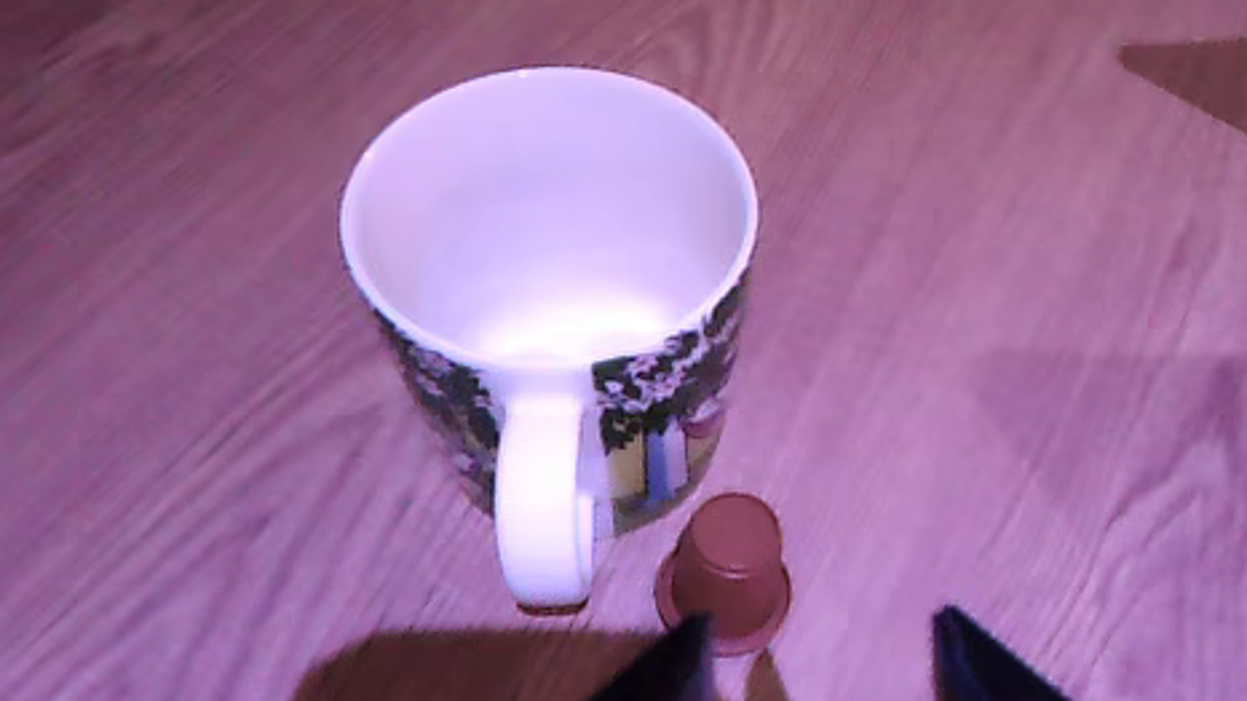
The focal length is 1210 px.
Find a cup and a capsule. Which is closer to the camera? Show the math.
Cup: pixel (549, 268), depth ~ 29.9 cm
Capsule: pixel (729, 563), depth ~ 24.9 cm
Depths: 24.9 < 29.9
Closer to the camera: capsule
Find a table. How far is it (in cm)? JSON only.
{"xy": [1114, 268], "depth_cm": 34.3}
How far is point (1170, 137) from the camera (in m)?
0.376
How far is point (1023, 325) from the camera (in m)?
0.329
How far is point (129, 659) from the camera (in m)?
0.263
